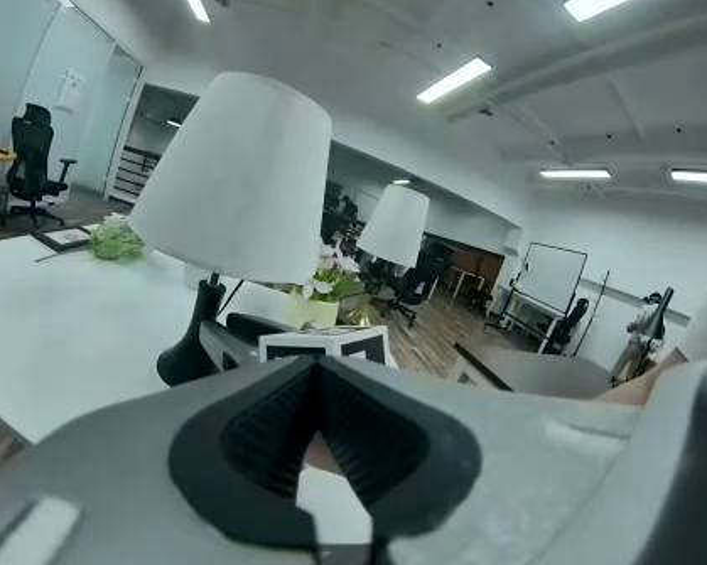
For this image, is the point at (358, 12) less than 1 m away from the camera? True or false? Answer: false
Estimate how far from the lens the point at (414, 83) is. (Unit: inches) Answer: 133.8 in
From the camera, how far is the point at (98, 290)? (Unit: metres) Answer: 0.313 m
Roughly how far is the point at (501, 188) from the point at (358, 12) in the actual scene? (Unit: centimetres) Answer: 406.9 cm
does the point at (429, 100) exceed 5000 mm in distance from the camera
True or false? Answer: false
